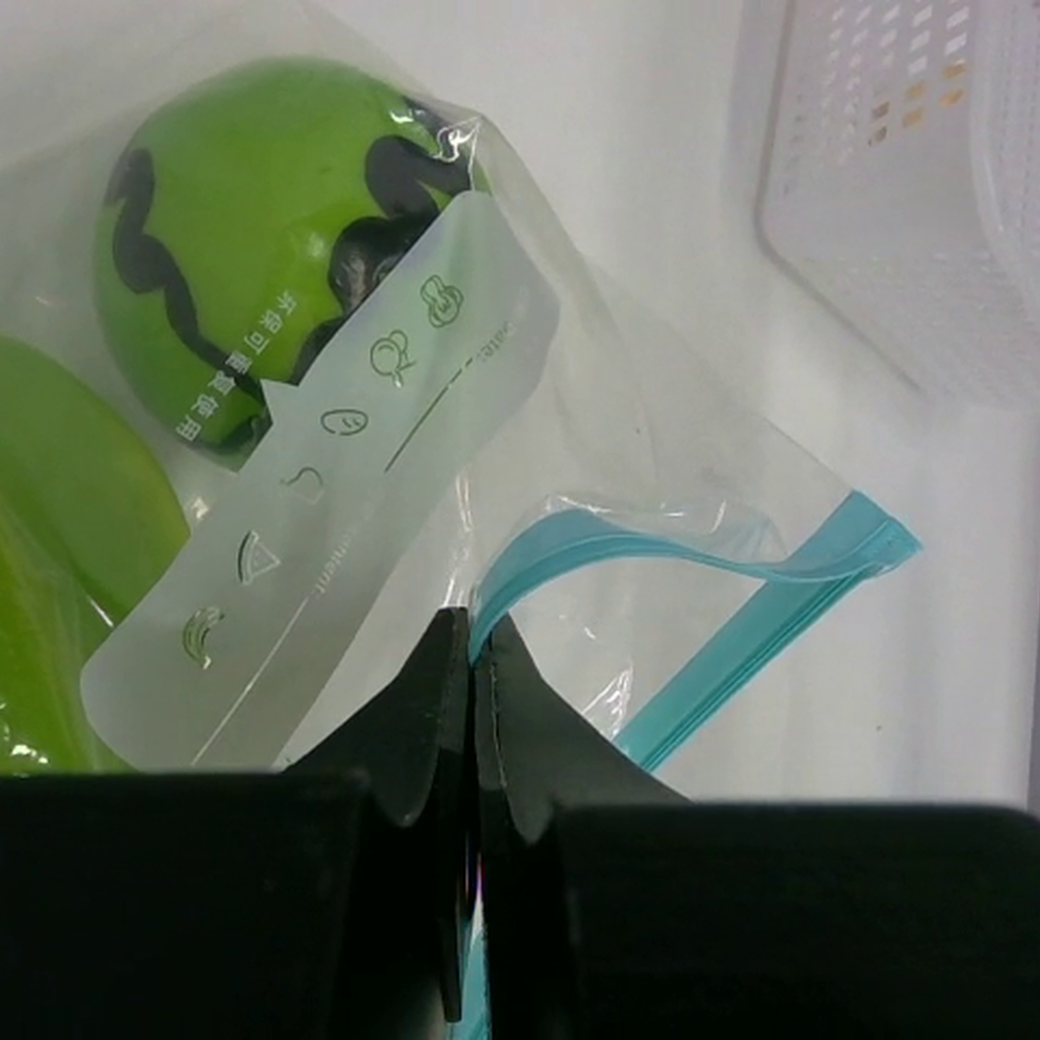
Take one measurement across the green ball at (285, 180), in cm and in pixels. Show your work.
Real size ≈ 7.0 cm
Opposite edges: (126, 371), (372, 77)
Size in pixels = √((372 − 126)² + (371 − 77)²) = 383 px
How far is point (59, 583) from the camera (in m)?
0.146
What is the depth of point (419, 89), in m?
0.246
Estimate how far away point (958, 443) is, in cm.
50.9
